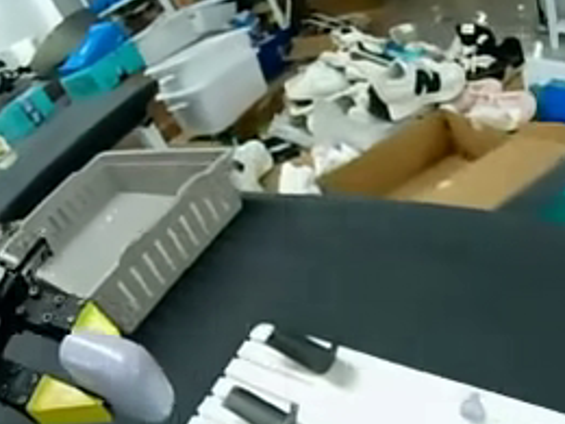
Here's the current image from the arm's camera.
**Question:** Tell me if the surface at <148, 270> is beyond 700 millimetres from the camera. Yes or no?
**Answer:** No

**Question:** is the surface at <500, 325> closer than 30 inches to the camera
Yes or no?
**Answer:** Yes

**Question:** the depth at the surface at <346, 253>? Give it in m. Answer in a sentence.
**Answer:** The z-distance from the camera to the surface at <346, 253> is 0.441 metres.

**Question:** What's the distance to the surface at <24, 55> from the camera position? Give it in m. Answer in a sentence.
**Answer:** The distance from the camera to the surface at <24, 55> is 4.018 metres.

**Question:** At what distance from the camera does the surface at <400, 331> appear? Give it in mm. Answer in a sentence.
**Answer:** Relative to the camera, the surface at <400, 331> sits at a depth of 345 millimetres.

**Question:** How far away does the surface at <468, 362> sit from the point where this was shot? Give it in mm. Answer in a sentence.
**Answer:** The depth of the surface at <468, 362> is 301 millimetres.

